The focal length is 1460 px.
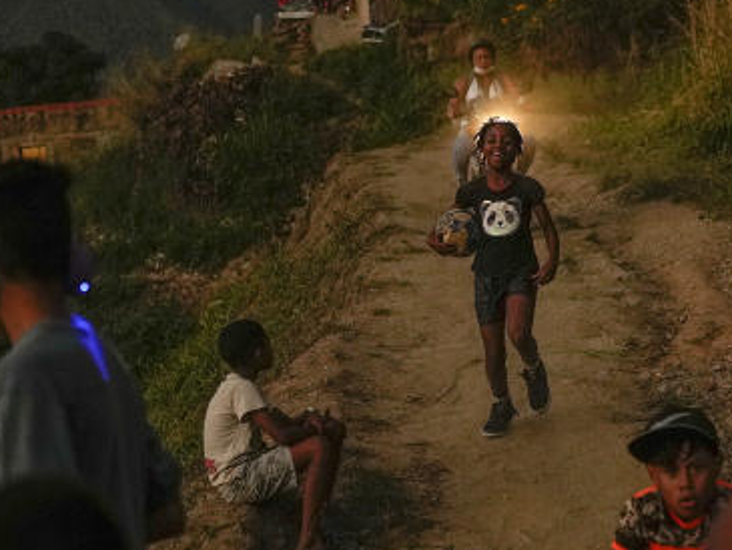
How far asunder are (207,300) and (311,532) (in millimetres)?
11681

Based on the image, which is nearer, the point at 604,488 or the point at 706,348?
the point at 604,488

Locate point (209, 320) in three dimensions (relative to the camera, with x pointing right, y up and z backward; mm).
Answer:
(-1688, -491, -16423)

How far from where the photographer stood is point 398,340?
10.0 meters

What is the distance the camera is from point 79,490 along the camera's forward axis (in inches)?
68.2

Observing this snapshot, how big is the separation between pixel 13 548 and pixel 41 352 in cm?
99

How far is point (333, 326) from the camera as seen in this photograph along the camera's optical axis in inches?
422

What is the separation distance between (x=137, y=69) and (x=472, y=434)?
18.3m

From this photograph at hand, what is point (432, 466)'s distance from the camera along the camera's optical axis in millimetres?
7705

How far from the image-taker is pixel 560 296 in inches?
407

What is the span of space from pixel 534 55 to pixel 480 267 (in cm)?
1104

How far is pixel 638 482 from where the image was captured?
23.1 ft

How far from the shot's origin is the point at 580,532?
6.62m

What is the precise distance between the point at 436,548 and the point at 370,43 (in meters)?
18.7

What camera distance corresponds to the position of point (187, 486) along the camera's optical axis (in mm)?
8600

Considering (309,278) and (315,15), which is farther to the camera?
(315,15)

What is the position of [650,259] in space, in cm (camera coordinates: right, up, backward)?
(211, 11, -1070)

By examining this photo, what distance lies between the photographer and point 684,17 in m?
16.1

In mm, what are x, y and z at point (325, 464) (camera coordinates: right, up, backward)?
(-168, -834, -6543)

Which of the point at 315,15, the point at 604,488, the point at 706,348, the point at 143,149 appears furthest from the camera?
the point at 315,15

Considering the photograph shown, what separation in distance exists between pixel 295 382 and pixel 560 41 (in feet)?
31.6

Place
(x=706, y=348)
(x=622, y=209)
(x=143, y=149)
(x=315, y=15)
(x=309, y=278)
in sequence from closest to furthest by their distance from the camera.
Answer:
(x=706, y=348), (x=622, y=209), (x=309, y=278), (x=143, y=149), (x=315, y=15)
